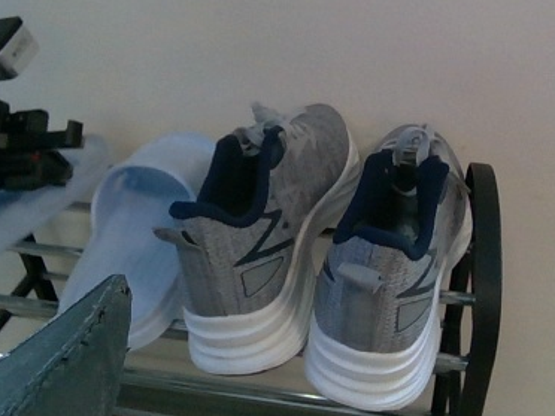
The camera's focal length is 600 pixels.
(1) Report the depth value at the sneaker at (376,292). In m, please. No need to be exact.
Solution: Seen from the camera, the sneaker at (376,292) lies at a depth of 0.32 m.
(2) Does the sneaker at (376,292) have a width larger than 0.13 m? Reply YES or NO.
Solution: NO
